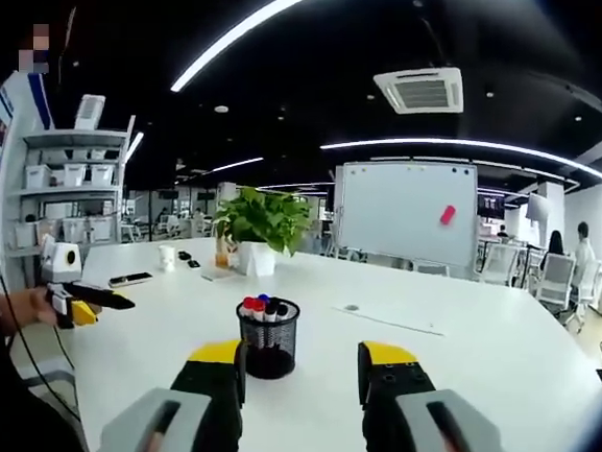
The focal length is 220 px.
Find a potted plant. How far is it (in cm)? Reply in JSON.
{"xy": [267, 223], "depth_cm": 73.2}
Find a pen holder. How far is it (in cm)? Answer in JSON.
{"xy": [271, 339], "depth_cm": 26.6}
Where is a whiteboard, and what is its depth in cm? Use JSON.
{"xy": [394, 200], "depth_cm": 122.9}
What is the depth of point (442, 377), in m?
0.241
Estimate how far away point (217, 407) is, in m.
0.052
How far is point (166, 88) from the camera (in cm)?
205.2
